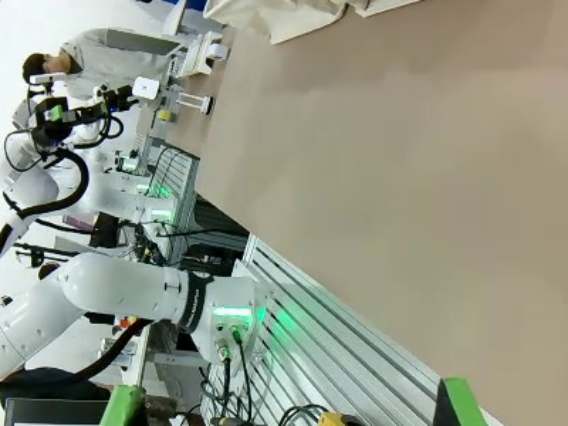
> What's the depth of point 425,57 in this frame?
~46.9 cm
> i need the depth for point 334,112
~61.4 cm
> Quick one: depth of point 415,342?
~39.3 cm
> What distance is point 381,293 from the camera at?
~45.0 cm
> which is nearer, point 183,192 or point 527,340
Point 527,340
